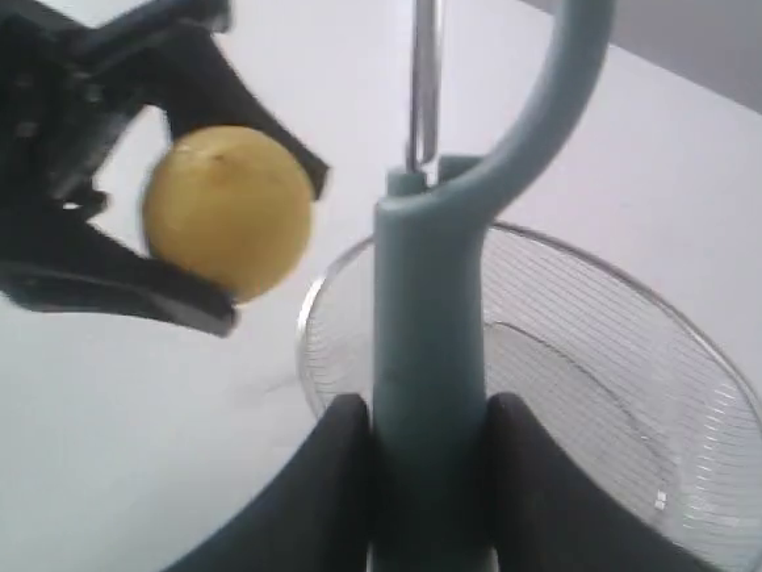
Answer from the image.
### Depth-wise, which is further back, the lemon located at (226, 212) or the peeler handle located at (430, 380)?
lemon

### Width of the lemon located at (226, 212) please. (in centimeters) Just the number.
5.6

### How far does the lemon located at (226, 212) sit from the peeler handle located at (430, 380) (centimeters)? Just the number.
13.2

